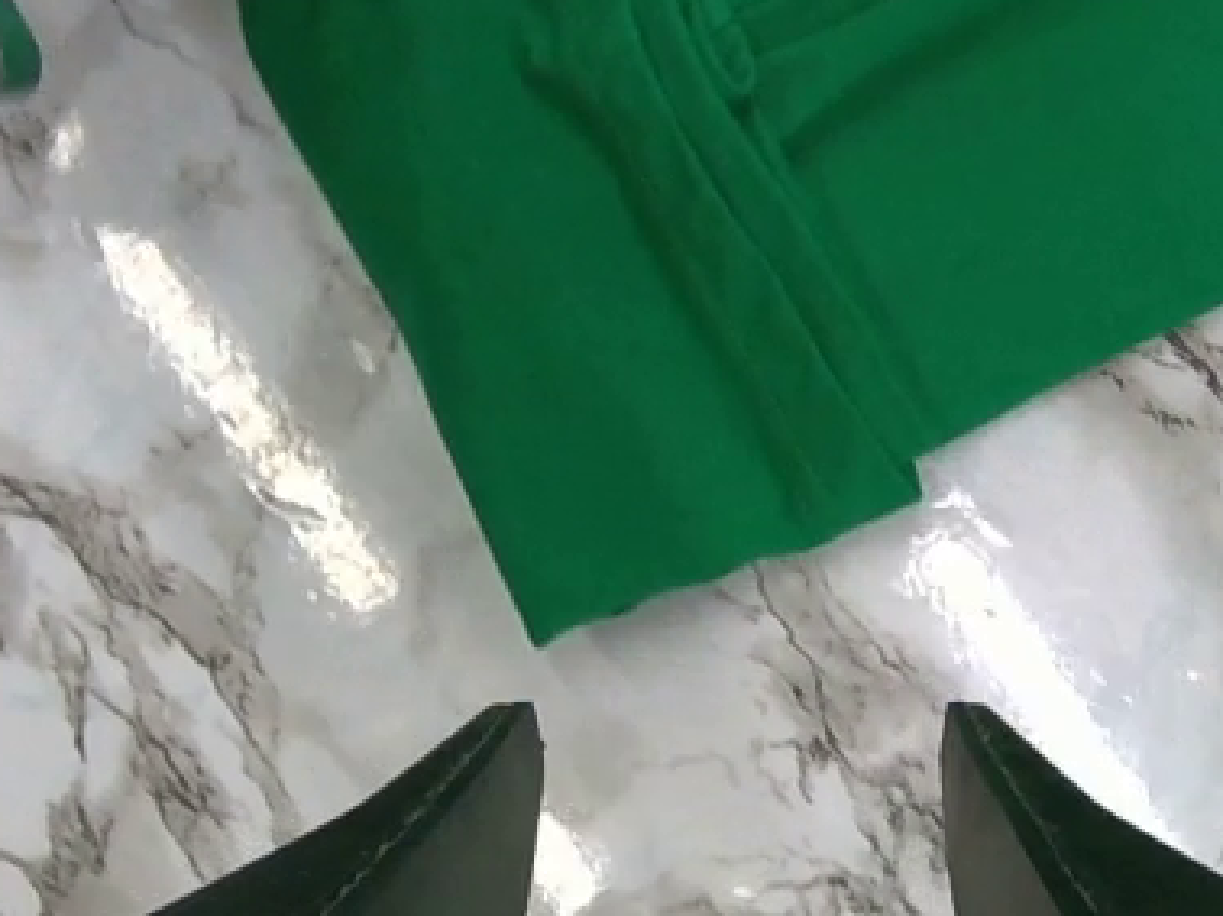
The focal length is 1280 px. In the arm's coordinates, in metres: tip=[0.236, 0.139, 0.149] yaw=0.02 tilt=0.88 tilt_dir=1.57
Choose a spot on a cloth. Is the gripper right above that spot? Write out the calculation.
Cloth: pixel (755, 131)
Where the gripper would land: (745, 662)
Offset right in the image ~ 0.003 m
Offset up in the image ~ 0.110 m
Image right, in the arm's axes = (cos(yaw), sin(yaw)) = (cos(0.02), sin(0.02)) = (1.000, 0.020)
Image up, in the arm's axes = (-sin(yaw), cos(yaw)) = (-0.020, 1.000)
Move = offset right * image right + offset up * image up = 0.003 * (1.000, 0.020) + 0.110 * (-0.020, 1.000) = (0.001, 0.110) m
New position = tip + move = (0.236, 0.139) + (0.001, 0.110) = (0.237, 0.249) m
Distance to move = sqrt(0.001**2 + 0.110**2) = 0.110 m
Lined up (within 0.02 m)? 0.110 >= 0.02, so no
